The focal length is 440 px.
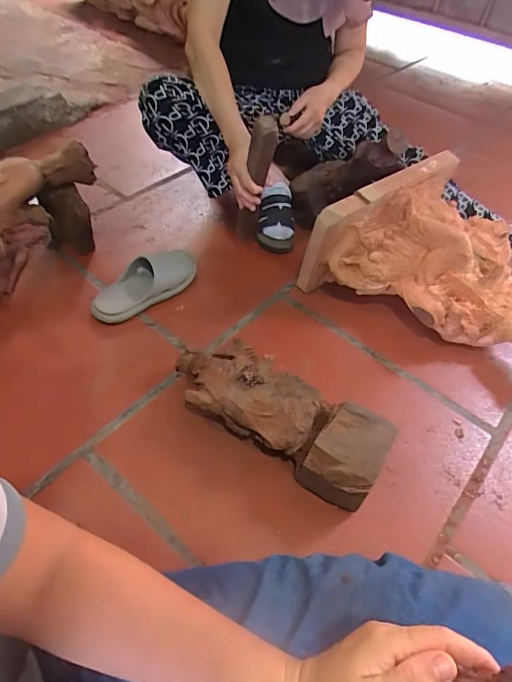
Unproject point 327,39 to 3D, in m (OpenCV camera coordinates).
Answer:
(0.164, -0.692, 1.004)

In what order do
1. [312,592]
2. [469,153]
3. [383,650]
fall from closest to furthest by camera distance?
1. [383,650]
2. [312,592]
3. [469,153]

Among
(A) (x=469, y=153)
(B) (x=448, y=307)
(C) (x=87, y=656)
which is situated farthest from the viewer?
(A) (x=469, y=153)

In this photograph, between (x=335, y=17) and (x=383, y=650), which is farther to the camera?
(x=335, y=17)

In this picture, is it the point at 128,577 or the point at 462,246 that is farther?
the point at 462,246

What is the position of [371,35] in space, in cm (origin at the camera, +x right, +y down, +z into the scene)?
(44.6, -118.1, 169.1)

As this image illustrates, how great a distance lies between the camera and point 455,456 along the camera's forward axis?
75.9 centimetres

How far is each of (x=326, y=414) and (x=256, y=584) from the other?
0.33 m

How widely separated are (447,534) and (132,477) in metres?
0.50

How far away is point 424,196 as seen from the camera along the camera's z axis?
36.38 inches

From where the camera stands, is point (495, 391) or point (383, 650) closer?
point (383, 650)

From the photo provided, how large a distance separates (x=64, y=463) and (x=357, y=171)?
0.80m

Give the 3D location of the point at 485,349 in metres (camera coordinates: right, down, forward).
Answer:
(0.478, 0.018, 0.912)

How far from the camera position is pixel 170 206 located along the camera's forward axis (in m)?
1.14

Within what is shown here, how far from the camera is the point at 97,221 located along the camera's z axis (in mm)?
1071

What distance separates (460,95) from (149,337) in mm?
1647

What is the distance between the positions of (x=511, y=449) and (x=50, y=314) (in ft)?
2.94

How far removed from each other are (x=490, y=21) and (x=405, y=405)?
1947mm

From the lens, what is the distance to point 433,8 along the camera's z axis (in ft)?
6.52

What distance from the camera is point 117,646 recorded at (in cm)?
31.1

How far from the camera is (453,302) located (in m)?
0.83

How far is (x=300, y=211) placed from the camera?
1105 mm

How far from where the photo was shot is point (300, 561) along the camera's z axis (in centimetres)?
43.5
